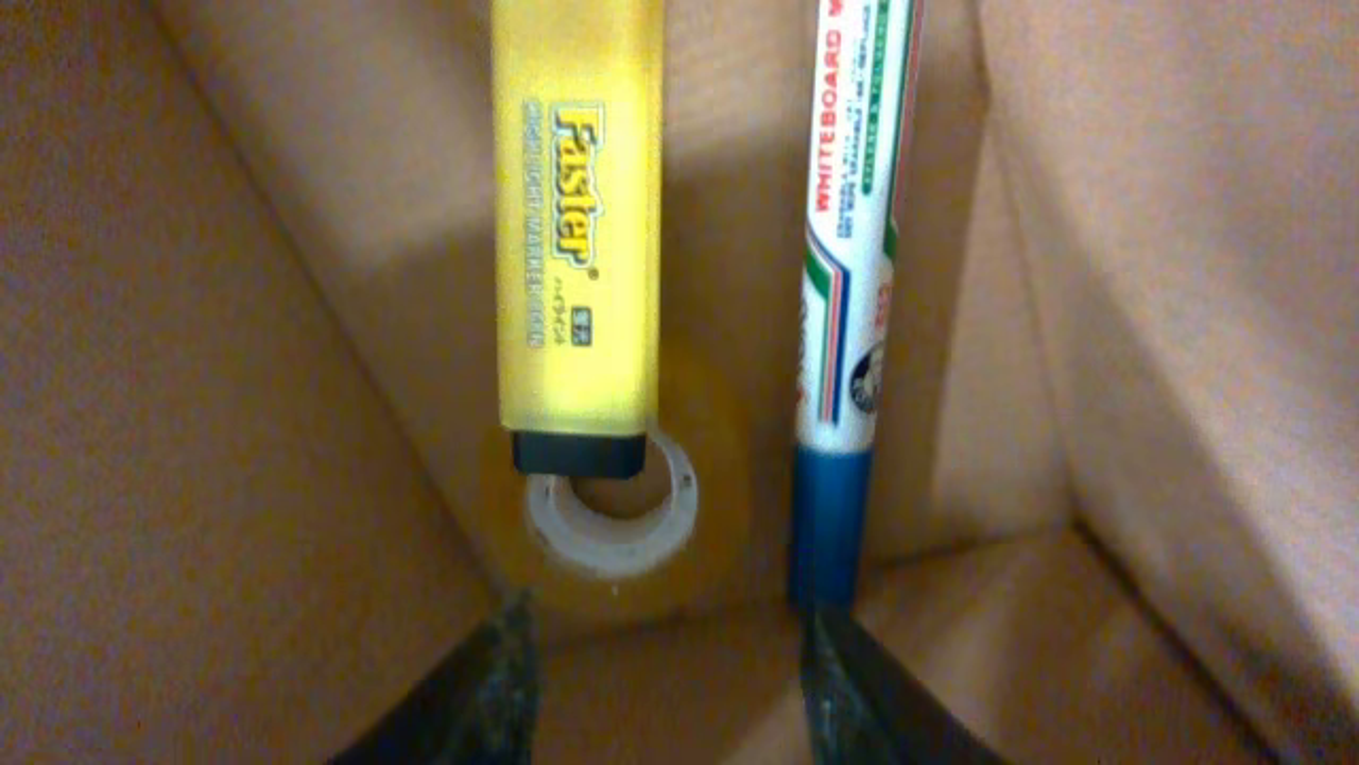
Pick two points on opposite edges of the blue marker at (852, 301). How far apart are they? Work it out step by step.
Actual size ≈ 1.4 cm
Edges: (803, 297), (887, 305)
Size in the image = √((887 − 803)² + (305 − 297)²) = 84 px
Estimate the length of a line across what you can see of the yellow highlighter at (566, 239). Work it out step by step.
Actual size ≈ 2.5 cm
Edges: (497, 239), (657, 239)
Size in the image = 657 − 497 = 160 px
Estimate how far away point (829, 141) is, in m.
0.107
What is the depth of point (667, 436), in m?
0.144
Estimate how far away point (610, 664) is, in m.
0.154
